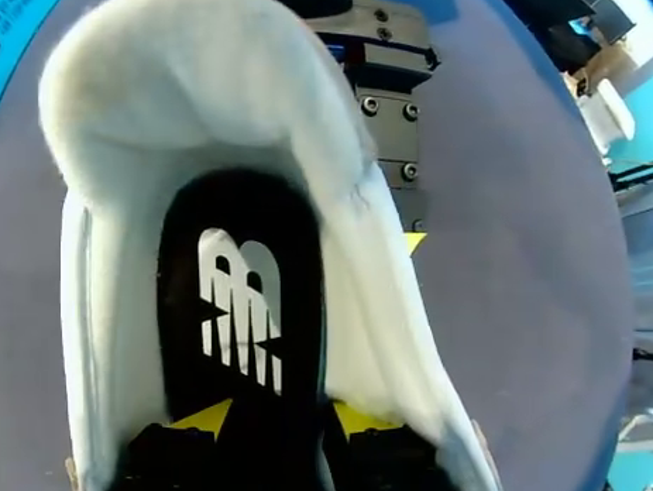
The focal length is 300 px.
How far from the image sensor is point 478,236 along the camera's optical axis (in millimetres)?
163

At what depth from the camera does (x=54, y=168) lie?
136 mm

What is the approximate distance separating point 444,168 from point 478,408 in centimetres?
14.4

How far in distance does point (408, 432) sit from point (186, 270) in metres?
0.089

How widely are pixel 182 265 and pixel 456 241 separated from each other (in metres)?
0.141

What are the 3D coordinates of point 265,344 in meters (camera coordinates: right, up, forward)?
(-0.021, -0.035, 0.099)

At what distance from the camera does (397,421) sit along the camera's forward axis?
2.95 inches

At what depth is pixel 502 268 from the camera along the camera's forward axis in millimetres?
162

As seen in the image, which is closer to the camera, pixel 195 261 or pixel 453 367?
pixel 195 261

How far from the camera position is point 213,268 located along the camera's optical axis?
98mm

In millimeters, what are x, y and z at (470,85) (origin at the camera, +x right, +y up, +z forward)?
(117, 130, 193)

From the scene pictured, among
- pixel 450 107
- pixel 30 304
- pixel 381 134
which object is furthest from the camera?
pixel 450 107

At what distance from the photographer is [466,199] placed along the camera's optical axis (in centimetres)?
16.7

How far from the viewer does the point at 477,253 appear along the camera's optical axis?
0.161m

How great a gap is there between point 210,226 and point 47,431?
0.186m

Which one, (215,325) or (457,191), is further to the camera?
(457,191)

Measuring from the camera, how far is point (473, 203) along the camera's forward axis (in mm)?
168

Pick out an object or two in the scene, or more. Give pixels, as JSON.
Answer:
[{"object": "single black insole", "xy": [241, 281]}]
